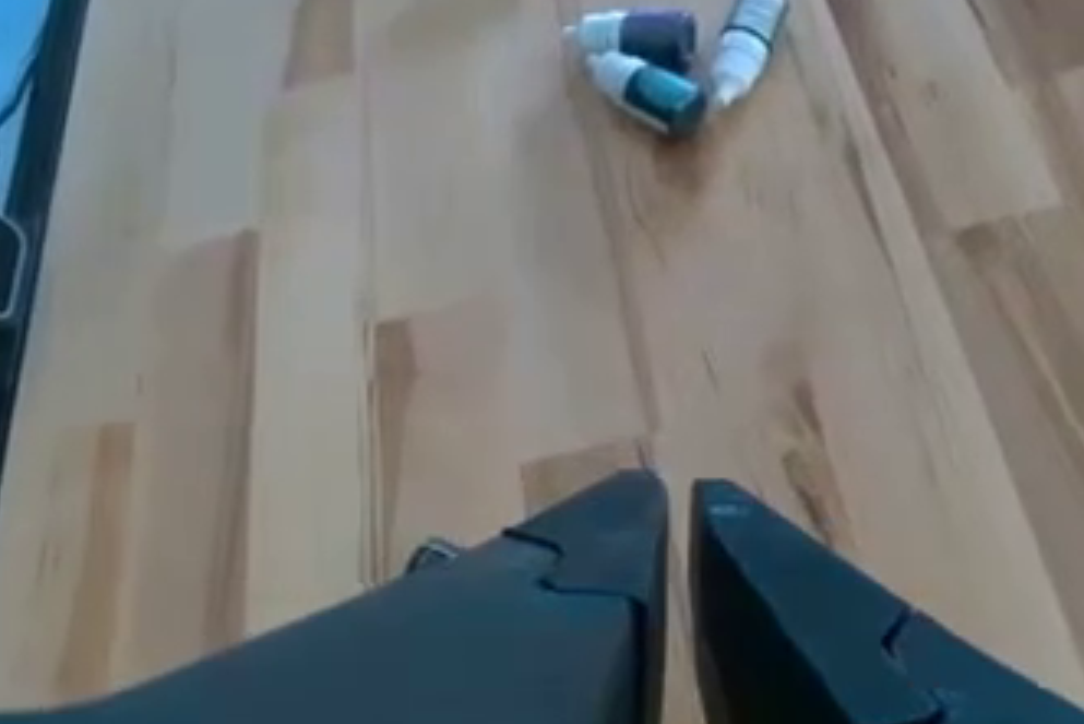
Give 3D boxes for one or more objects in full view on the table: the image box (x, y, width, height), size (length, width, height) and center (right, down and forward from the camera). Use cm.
1. small dropper bottle: [586, 49, 121, 92]; [4.6, 1.8, 1.6]; [3.5, -9.1, 36.5] cm
2. small dropper bottle: [563, 10, 135, 65]; [4.6, 1.7, 1.7]; [3.3, -11.4, 37.9] cm

